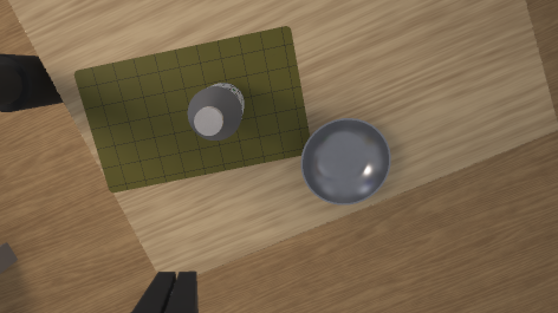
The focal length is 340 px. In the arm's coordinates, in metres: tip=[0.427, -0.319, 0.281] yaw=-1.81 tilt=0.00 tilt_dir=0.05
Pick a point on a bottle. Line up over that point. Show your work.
Bottle: pixel (212, 116)
Going straight down, the gripper lands at: (235, 125)
Error right in the image ≈ -0.021 m
Error up in the image ≈ 0.019 m
Image right, in the arm's axes = (cos(yaw), sin(yaw)) = (cos(-1.81), sin(-1.81)) = (-0.237, -0.972)
Image up, in the arm's axes = (-sin(yaw), cos(yaw)) = (0.972, -0.237)
Move = error right · image right + error up · image up = -0.021 · (-0.237, -0.972) + 0.019 · (0.972, -0.237) = (0.023, 0.016) m
Target = tip + move = (0.427, -0.319) + (0.023, 0.016) = (0.450, -0.303) m
Length of the move = √(0.023² + 0.016²) = 0.028 m
Already lined up (within 0.02 m)? 0.028 ≥ 0.02, so no
